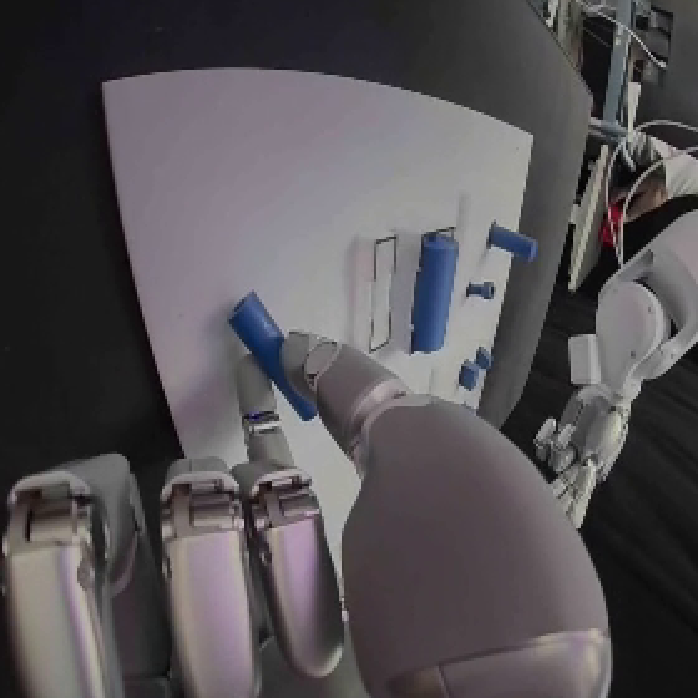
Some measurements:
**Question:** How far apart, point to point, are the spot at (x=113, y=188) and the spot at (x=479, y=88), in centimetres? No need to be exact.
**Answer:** Somewhere around 25cm.

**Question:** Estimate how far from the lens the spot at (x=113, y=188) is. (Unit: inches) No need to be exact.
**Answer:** It's 4in away.

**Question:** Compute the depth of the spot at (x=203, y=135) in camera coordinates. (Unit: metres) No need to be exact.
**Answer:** Close to 0.11m.

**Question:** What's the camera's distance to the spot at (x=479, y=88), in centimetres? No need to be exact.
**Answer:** It's 23cm away.

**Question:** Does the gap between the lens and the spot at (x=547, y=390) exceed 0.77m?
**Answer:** yes

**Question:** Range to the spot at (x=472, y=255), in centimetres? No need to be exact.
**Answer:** Depth: 28cm.

